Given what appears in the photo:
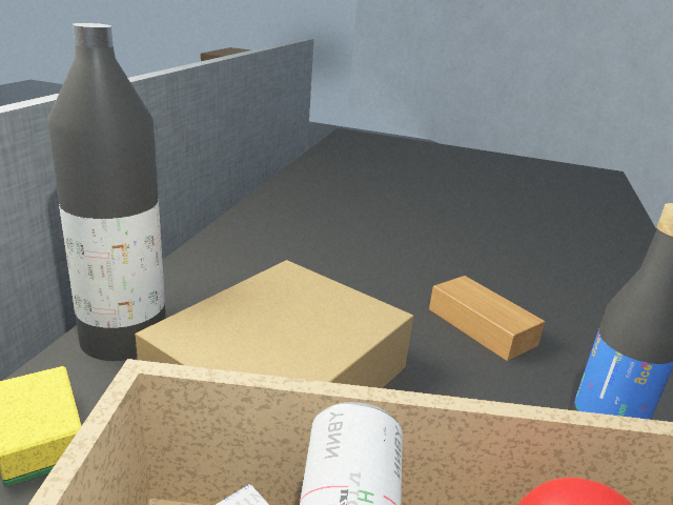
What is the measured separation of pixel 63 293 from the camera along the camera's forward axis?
28.05 inches

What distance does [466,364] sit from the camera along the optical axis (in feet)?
2.00

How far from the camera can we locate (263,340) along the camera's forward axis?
0.51 metres

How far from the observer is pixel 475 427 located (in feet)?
1.21

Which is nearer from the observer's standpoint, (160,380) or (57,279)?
(160,380)

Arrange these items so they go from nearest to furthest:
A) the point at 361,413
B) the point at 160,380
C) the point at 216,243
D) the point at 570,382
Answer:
the point at 361,413 < the point at 160,380 < the point at 570,382 < the point at 216,243

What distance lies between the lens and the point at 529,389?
0.58m

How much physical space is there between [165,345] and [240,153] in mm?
711

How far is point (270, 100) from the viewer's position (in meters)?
1.24

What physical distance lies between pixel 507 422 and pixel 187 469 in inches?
8.92

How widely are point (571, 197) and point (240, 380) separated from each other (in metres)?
0.96

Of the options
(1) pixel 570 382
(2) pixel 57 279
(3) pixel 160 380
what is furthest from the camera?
(2) pixel 57 279

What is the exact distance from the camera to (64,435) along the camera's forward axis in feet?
1.42

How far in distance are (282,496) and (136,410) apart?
12.4 centimetres

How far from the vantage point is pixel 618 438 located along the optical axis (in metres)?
0.36

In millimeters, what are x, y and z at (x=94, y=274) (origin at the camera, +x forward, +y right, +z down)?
(524, -224, 20)

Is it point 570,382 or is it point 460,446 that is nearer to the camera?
point 460,446

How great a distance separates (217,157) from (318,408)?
2.486ft

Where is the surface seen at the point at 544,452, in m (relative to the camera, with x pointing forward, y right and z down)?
(0.375, 0.137, 0.133)

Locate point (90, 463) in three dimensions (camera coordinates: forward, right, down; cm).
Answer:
(31.5, -13.6, 11.7)

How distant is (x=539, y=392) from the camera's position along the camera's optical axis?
0.58m

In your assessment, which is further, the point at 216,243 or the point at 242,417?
the point at 216,243

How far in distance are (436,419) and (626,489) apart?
141 millimetres
